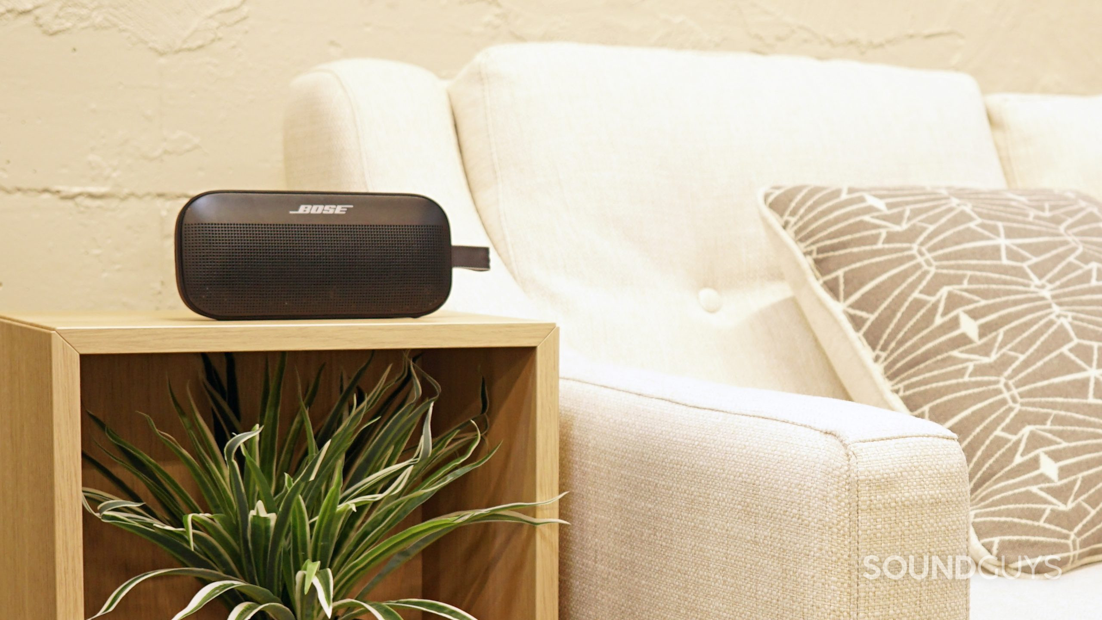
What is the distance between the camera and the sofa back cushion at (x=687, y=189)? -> Depth: 1.52 m.
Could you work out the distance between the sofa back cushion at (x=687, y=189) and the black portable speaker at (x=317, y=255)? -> They're about 0.54 m apart.
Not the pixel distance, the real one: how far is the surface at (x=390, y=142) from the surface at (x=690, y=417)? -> Somewhere around 0.52 m.
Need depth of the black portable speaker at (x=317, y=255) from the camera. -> I'd estimate 1.10 m.
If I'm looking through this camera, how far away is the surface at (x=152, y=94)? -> Roughly 1.66 m.
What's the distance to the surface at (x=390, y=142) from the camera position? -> 1.44 m or so.
